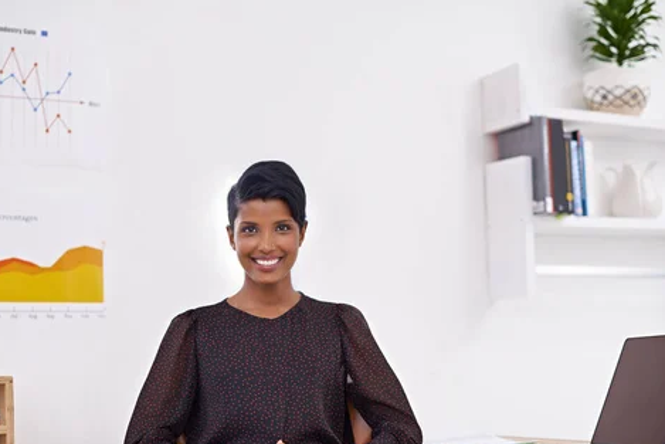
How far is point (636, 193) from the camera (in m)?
3.592
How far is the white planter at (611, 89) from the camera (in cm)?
357.6
